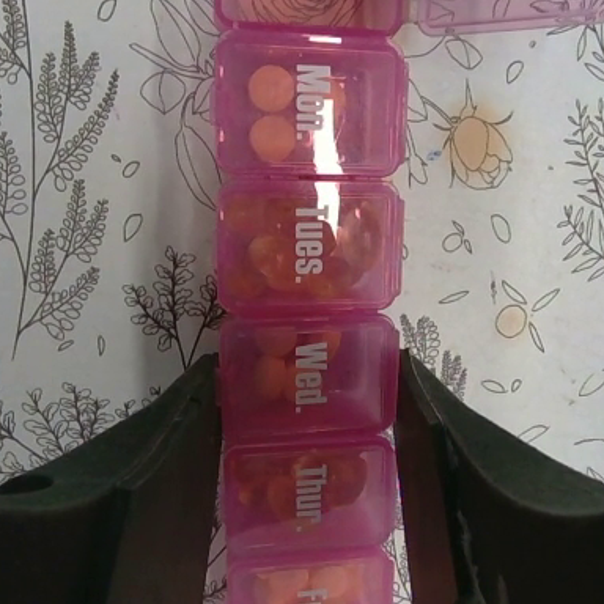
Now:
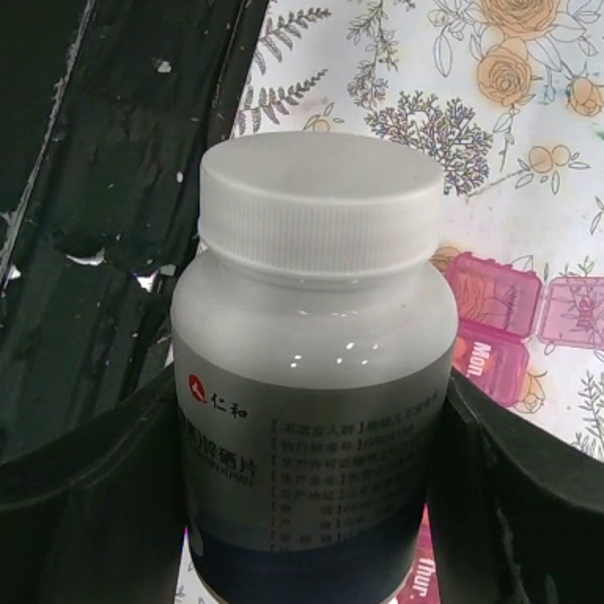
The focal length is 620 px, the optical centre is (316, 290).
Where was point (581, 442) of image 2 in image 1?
[573, 222]
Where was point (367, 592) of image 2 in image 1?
moved
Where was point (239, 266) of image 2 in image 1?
out of view
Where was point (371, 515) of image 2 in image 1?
moved
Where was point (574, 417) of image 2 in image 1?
[561, 181]
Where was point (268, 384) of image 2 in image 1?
moved
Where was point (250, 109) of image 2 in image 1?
out of view
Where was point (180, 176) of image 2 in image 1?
out of view
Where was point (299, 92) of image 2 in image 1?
out of view
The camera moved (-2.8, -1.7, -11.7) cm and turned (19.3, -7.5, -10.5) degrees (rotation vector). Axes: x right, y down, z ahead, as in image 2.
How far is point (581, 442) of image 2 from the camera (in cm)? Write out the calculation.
Match in image 1: (573, 222)
Lens distortion: small
Without the rotation = (573, 222) rotated by (-19.3, 7.5, 10.5) degrees = (674, 497)
Disparity in x = 674 - 581 = 93 px
Pixels from centre = 674 - 316 = 358 px
Depth = (focal length · move right - pixels from centre · move ahead) / disparity = (620 · (-2.8) - 358 · (-11.7)) / 93 = (-1736 - (-4188.6)) / 93 = 2452.6 / 93 = 26.4 cm
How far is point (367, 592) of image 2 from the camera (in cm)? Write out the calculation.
Match in image 1: it moved, so can't triangulate
Estimated depth ≈ 11.4 cm
